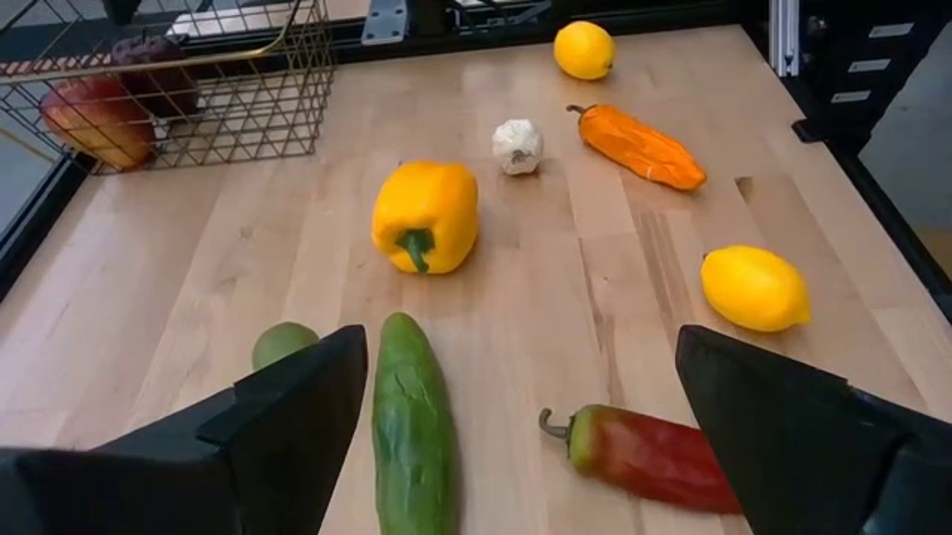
**If a tool sweeps the cucumber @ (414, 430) rightward in the camera image, does the cucumber get closer to the long red pepper @ (640, 452)?**
Yes

**Would a right-to-left scan of this photo reach the green round fruit @ (289, 336) before the long red pepper @ (640, 452)?**
No

